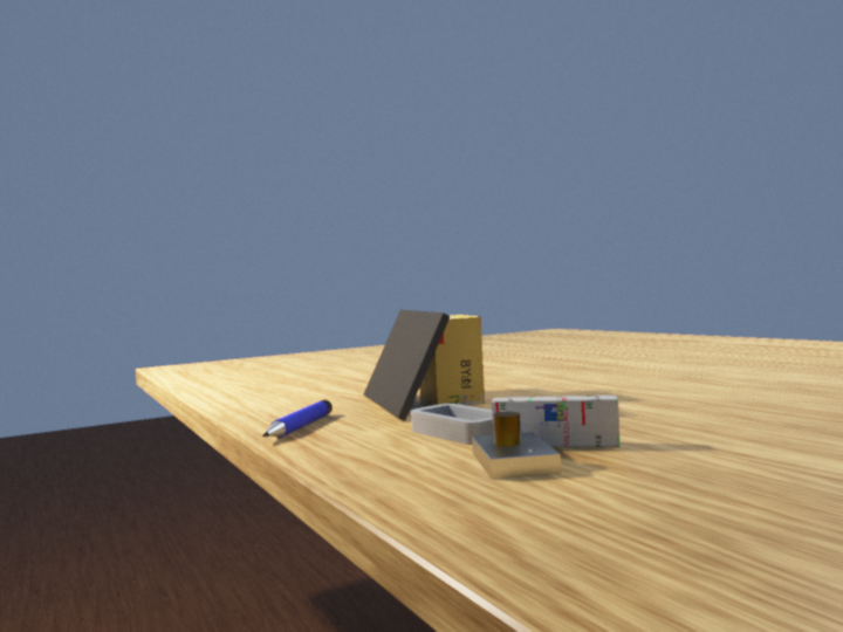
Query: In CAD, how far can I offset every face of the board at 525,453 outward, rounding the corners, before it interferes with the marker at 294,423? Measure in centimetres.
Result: 18 cm.
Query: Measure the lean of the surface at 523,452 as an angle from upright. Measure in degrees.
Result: 88°.
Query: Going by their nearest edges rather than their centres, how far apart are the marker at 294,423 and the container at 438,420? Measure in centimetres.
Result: 10 cm.
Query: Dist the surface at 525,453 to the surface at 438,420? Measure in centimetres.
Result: 13 cm.
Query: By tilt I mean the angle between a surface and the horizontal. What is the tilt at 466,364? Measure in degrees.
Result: 90°.
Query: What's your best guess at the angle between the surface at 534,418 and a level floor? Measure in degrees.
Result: 90°.
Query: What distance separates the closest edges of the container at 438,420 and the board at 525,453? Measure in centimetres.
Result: 3 cm.
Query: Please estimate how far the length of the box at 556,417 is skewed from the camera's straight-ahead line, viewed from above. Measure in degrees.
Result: 79°.
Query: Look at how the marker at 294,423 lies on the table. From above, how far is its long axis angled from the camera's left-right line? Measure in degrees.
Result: 75°.
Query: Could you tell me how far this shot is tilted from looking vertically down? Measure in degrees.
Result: 87°.
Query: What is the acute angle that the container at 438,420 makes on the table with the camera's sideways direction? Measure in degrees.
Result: 53°.
